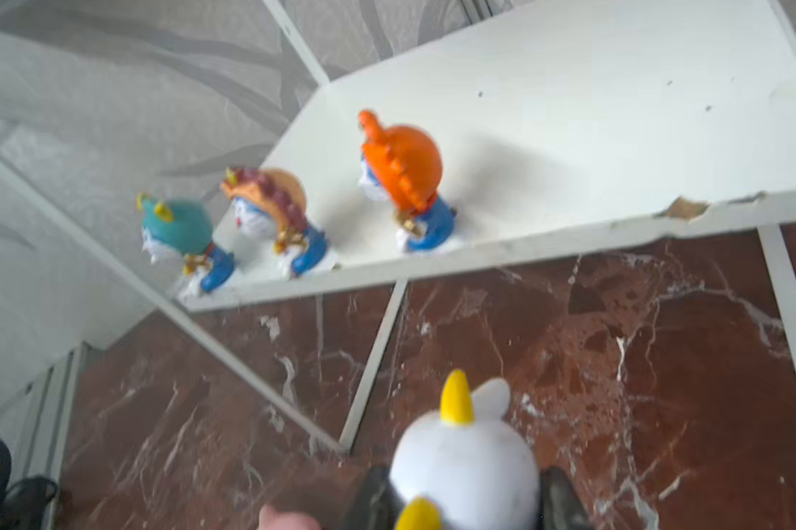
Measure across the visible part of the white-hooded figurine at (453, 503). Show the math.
Real size ≈ 2.3 cm
Edges: (405, 506), (538, 498)
Size in the image = √((538 - 405)² + (506 - 498)²) = 133 px
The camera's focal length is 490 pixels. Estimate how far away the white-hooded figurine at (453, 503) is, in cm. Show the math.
Depth = focal length · real size / size in the image = 490 · 2.3 / 133 = 8.5 cm
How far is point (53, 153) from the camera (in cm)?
58.9
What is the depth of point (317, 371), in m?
0.414
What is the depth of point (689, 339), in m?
0.287
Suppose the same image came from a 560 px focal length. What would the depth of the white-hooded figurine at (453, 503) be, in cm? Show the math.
Depth = focal length · real size / size in the image = 560 · 2.3 / 133 = 9.7 cm
